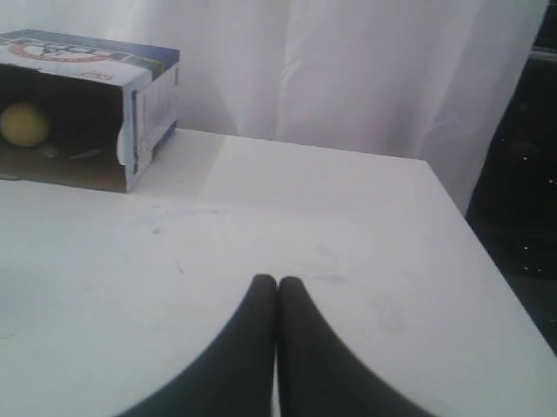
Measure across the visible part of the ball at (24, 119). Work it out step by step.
Actual size ≈ 6.1 cm
Endpoints: (24, 102), (24, 146)
Apparent size = 146 - 102 = 44 px
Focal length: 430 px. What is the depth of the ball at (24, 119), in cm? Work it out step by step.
Depth = focal length * actual size / apparent size = 430 * 6.1 / 44 = 59.6 cm
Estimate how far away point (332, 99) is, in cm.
78.2
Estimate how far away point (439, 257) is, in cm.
49.2
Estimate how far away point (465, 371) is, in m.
0.353
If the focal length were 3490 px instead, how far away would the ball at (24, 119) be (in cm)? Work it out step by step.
Depth = focal length * actual size / apparent size = 3490 * 6.1 / 44 = 483.8 cm
